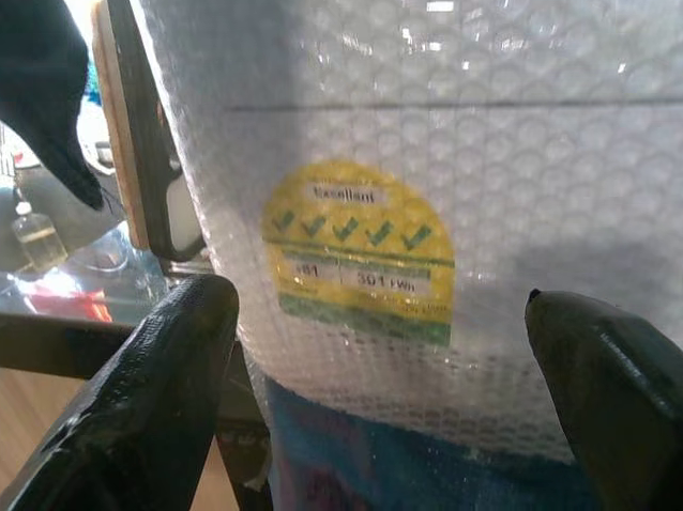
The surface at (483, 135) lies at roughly 5.0 inches from the camera.
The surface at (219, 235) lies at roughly 7.6 inches from the camera.
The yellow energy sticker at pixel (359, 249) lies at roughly 6.5 inches from the camera.
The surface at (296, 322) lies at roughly 8.0 inches from the camera.
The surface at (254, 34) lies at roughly 5.4 inches from the camera.
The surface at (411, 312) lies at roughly 6.8 inches from the camera.
